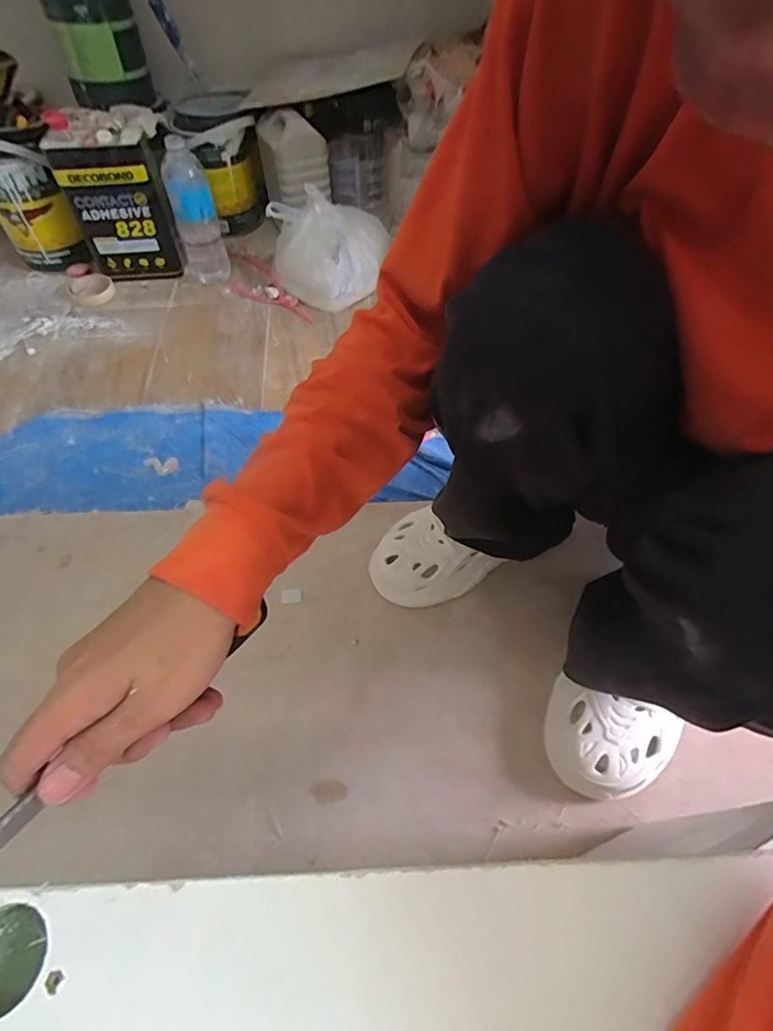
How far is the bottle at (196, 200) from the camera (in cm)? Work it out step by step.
Endpoints: (171, 134), (215, 284)
Physical size: about 30.5 cm
Apparent size = sqrt((215 - 171)^2 + (284 - 134)^2) = 156 px
Focal length: about 500 px
Distance = focal length * physical size / apparent size = 500 * 30.5 / 156 = 97.8 cm
